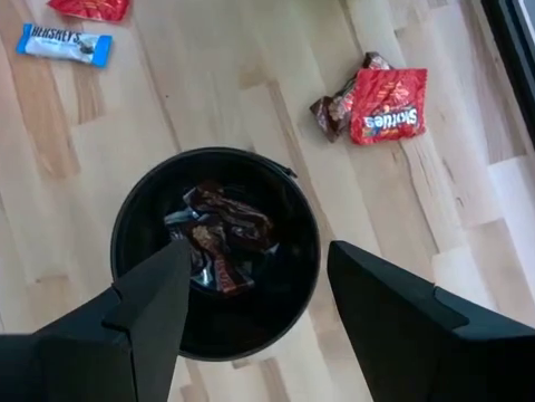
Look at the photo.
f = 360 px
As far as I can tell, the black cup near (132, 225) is 27.2 cm from the camera.
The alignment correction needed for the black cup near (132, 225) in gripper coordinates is 8.9 cm left and 5.8 cm down.
